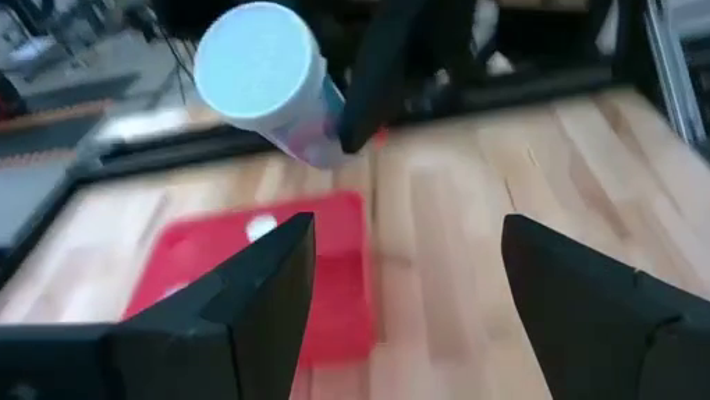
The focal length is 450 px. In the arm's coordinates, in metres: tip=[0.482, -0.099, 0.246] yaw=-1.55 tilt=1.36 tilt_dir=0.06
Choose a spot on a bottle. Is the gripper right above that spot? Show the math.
Bottle: at (263, 75)
Where the gripper would land: below the picture
Error right in the picture ≈ -0.023 m
Error up in the picture ≈ 0.002 m
Picture right, in the arm's axes = (cos(yaw), sin(yaw)) = (cos(-1.55), sin(-1.55)) = (0.021, -1.000)
Picture up, in the arm's axes = (-sin(yaw), cos(yaw)) = (1.000, 0.021)
Move = error right × picture right + error up × picture up = -0.023 × (0.021, -1.000) + 0.002 × (1.000, 0.021) = (0.002, 0.023) m
Goal = tip + move = (0.482, -0.099) + (0.002, 0.023) = (0.484, -0.076) m
Length of the move = √(0.002² + 0.023²) = 0.023 m
Lined up (within 0.02 m)? 0.023 ≥ 0.02, so no
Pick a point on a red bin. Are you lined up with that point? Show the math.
Red bin: at (336, 282)
Where the gripper would land: below the picture
Error right in the picture ≈ -0.079 m
Error up in the picture ≈ 0.184 m
Picture right, in the arm's axes = (cos(yaw), sin(yaw)) = (cos(-1.55), sin(-1.55)) = (0.021, -1.000)
Picture up, in the arm's axes = (-sin(yaw), cos(yaw)) = (1.000, 0.021)
Move = error right × picture right + error up × picture up = -0.079 × (0.021, -1.000) + 0.184 × (1.000, 0.021) = (0.182, 0.083) m
Goal = tip + move = (0.482, -0.099) + (0.182, 0.083) = (0.664, -0.016) m
Length of the move = √(0.182² + 0.083²) = 0.200 m
Lined up (within 0.02 m)? 0.200 ≥ 0.02, so no
